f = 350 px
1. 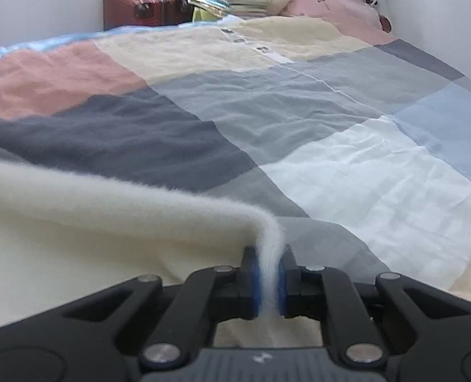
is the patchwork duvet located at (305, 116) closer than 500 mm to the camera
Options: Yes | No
Yes
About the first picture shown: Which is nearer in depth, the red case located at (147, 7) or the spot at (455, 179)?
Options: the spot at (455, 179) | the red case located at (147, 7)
the spot at (455, 179)
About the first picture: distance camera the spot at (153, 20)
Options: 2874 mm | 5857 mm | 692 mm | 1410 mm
1410 mm
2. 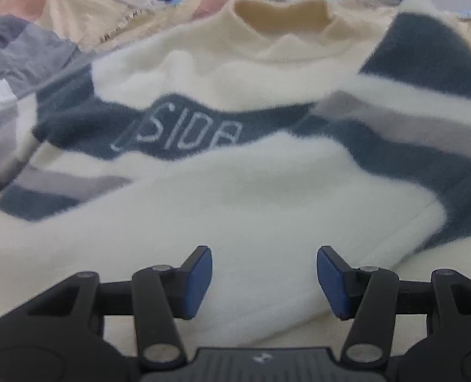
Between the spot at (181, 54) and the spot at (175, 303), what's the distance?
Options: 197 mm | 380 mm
380 mm
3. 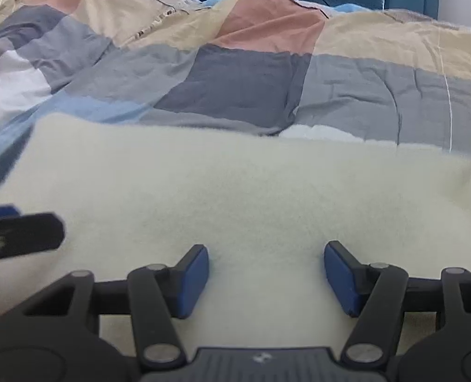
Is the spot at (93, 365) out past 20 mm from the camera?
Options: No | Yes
Yes
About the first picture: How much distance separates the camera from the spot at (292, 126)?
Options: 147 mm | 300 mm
300 mm
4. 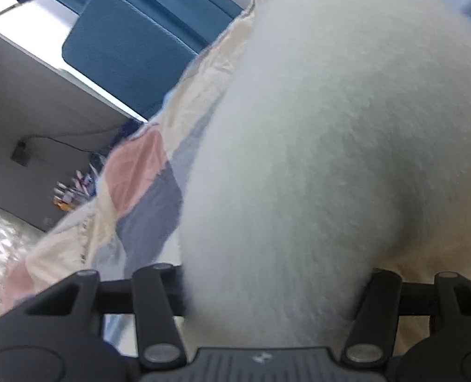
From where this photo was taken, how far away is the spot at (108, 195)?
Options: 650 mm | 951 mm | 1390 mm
650 mm
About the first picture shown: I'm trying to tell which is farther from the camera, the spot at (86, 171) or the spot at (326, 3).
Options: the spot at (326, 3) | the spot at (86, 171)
the spot at (326, 3)
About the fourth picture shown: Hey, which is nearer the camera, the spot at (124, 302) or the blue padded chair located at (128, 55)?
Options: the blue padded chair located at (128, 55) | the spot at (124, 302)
the spot at (124, 302)
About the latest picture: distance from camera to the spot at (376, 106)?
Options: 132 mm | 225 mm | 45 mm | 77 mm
77 mm
